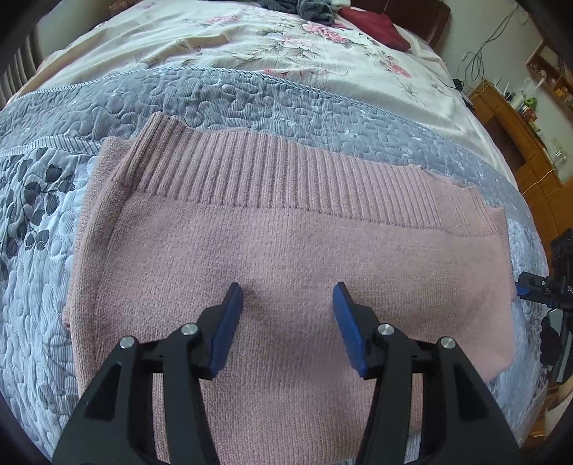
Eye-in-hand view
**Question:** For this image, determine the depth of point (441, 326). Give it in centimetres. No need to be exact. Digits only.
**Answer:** 15

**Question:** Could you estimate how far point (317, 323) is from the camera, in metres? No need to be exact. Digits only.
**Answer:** 0.12

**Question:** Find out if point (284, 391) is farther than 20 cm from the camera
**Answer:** nope

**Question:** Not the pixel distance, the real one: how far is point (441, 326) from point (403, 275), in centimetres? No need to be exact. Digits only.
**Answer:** 7

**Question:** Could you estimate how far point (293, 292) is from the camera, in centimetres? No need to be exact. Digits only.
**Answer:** 13

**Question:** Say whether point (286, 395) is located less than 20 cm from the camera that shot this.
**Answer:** yep

